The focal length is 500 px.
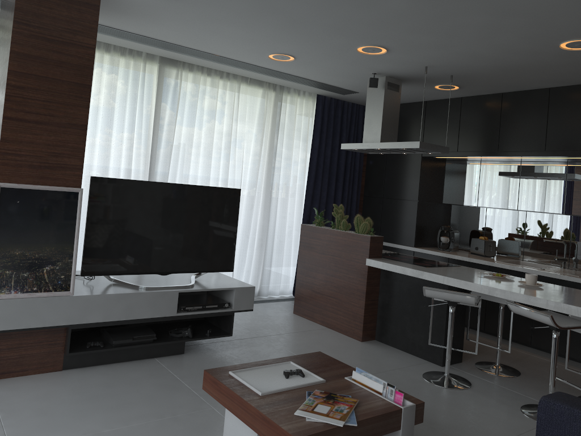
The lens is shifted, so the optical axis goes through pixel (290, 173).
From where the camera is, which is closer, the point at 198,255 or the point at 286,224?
the point at 198,255

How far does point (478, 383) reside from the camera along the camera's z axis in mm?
3765

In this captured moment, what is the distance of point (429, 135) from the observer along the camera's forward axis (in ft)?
19.8

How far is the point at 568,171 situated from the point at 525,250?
1033 millimetres

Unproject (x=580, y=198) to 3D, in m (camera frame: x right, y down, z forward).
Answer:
(2.93, 0.25, 5.06)

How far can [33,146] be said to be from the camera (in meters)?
3.16

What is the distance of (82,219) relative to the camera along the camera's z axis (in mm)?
4781

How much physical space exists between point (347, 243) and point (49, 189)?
8.87 ft

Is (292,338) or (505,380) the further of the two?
(292,338)

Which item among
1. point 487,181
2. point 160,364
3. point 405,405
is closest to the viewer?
point 405,405

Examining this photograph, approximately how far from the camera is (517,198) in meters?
5.58

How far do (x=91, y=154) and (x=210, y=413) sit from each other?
2.87m

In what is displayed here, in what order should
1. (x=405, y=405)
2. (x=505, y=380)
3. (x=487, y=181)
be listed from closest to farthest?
1. (x=405, y=405)
2. (x=505, y=380)
3. (x=487, y=181)

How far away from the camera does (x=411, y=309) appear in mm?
4367

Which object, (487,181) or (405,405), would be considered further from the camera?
(487,181)

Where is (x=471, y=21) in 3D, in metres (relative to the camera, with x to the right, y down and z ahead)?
(1.21, -1.02, 3.36)

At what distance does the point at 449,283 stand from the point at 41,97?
10.4 feet

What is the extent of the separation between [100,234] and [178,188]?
2.20ft

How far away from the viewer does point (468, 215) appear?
627 centimetres

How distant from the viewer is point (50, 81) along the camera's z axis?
10.5ft

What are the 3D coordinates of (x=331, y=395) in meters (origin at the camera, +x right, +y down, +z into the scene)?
(0.20, 1.07, 2.41)

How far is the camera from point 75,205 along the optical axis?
3.31 m

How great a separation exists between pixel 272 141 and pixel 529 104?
9.29 feet
